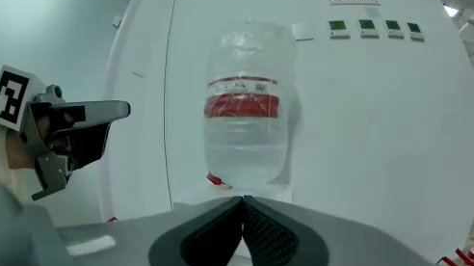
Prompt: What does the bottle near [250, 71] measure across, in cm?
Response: 22.4 centimeters

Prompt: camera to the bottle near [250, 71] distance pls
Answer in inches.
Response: 14.0 inches

